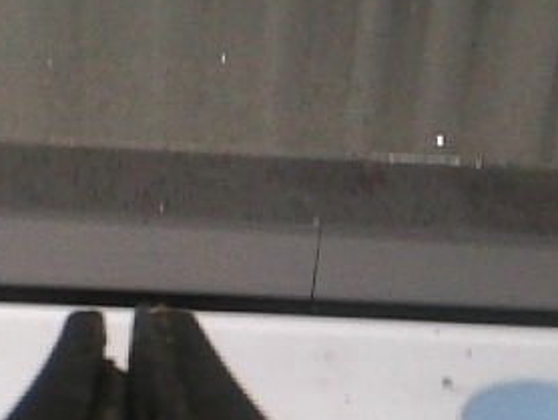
Under 50 inches from the camera, point (1, 175)? Yes or no?
Answer: yes
Camera-to-point (298, 296) range, in inches?
Answer: 22.5 inches
how far away is point (366, 129) from the camera in this shot
(in inches)
Answer: 22.7 inches
